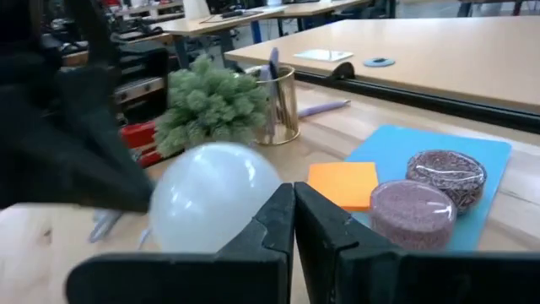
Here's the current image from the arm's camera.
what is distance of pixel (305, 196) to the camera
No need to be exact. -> About 9cm
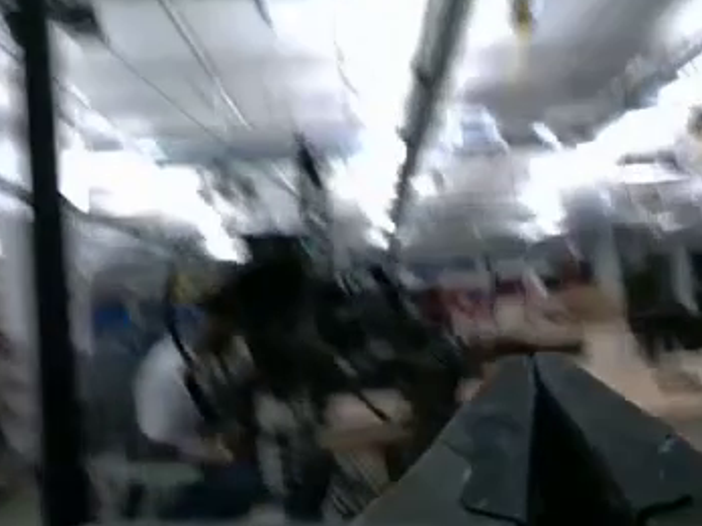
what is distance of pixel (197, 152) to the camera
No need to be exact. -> About 489cm
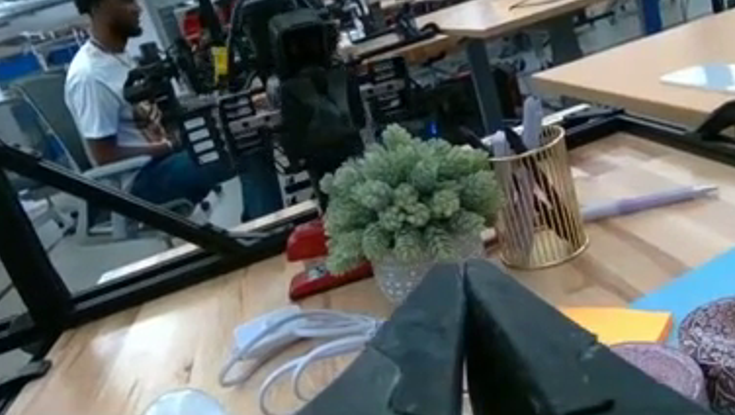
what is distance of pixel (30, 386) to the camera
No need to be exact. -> About 65cm
